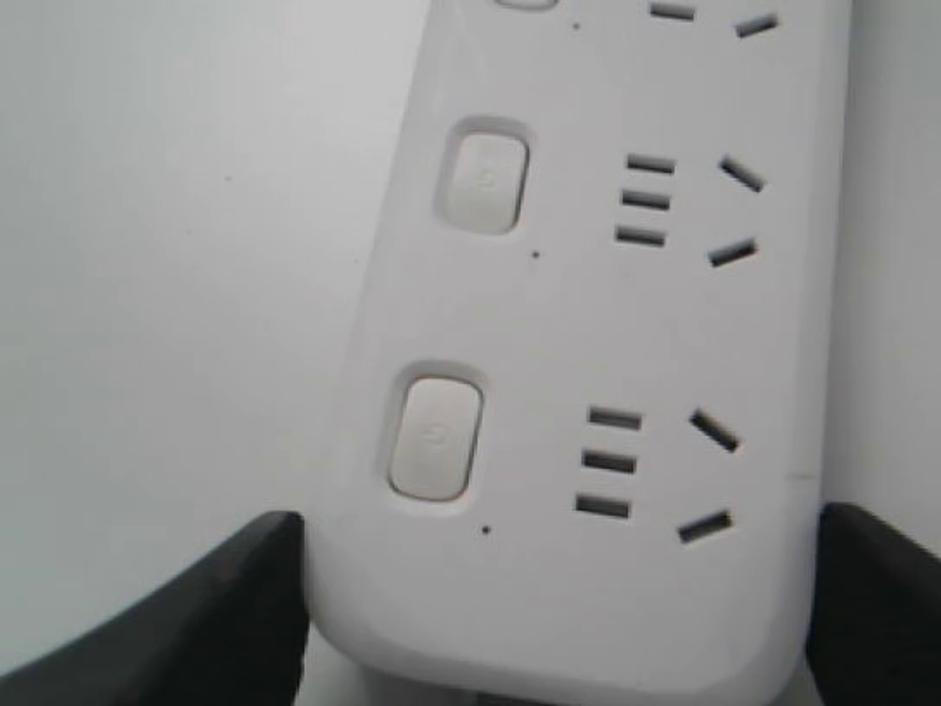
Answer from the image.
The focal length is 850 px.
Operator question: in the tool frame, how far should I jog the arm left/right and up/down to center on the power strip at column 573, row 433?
0.2 centimetres right / 2.2 centimetres up.
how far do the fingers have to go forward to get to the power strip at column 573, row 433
~0.8 centimetres.
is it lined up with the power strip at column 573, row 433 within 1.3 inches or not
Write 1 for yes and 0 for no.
1
